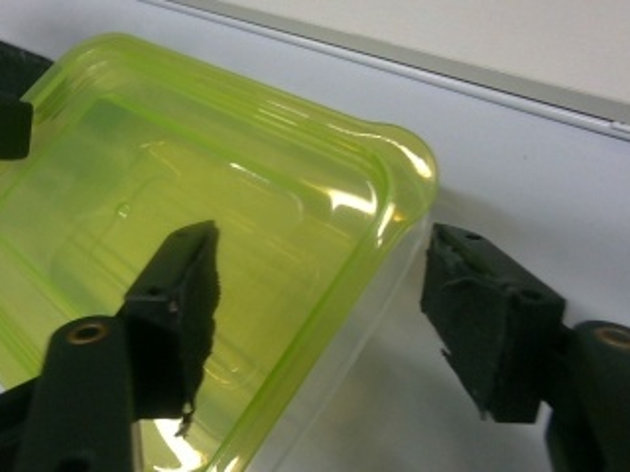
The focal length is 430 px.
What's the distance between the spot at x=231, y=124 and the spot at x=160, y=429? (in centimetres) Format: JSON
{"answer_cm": 12.8}
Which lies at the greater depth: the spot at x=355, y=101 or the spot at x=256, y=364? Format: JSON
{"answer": "spot at x=355, y=101"}
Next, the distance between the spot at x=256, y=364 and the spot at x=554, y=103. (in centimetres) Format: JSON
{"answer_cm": 13.8}
